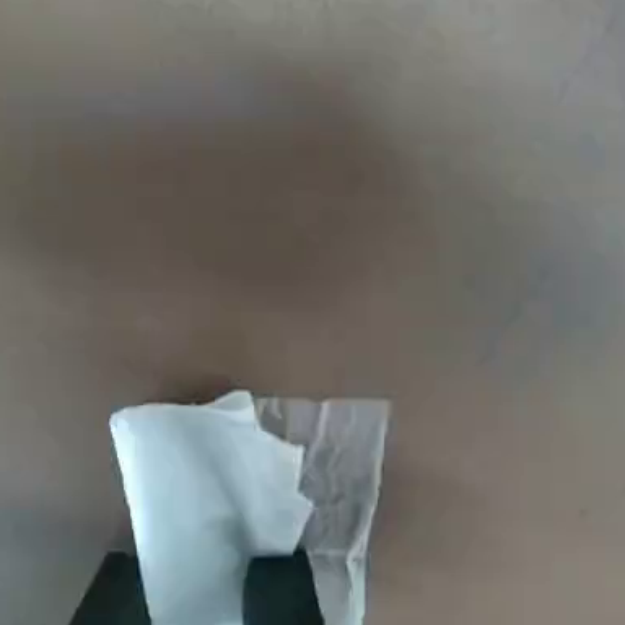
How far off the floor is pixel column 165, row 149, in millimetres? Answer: 0
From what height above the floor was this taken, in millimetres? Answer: 129
